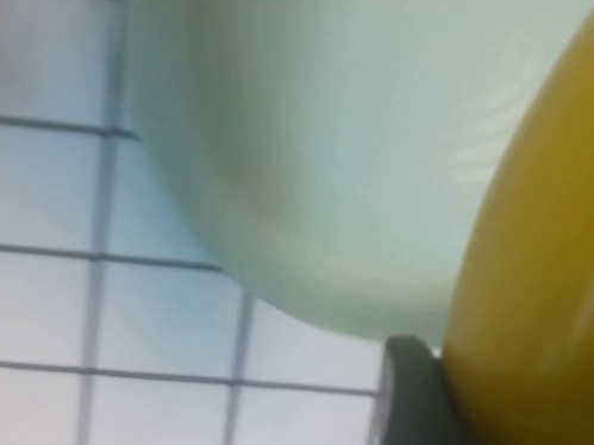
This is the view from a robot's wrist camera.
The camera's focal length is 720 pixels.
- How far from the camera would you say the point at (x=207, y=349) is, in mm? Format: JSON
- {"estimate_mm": 241}
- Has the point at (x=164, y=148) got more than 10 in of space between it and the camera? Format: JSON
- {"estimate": false}
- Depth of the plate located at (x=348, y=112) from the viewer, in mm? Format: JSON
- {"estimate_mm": 225}
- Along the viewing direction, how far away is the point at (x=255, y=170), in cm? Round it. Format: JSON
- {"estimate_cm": 23}
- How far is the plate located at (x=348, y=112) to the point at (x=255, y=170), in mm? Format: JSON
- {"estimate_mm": 34}
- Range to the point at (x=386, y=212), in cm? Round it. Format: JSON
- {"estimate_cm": 23}
